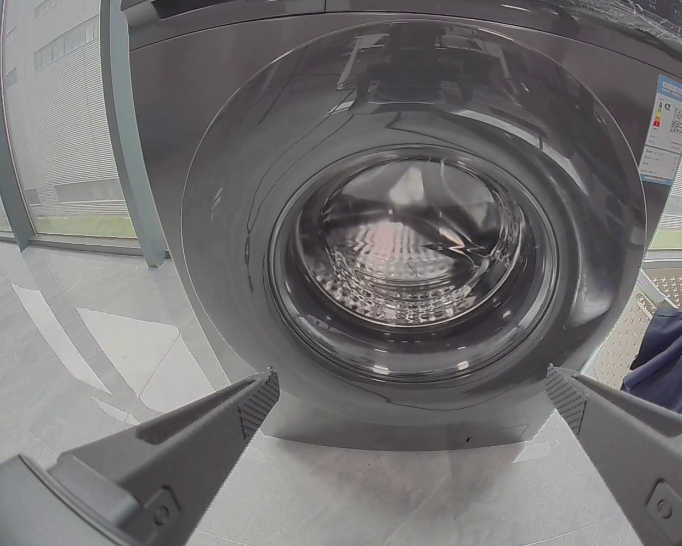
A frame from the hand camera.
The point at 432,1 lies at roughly 14 centimetres from the camera.
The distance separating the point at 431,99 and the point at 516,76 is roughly 6 centimetres.
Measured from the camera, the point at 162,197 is 30 centimetres away.
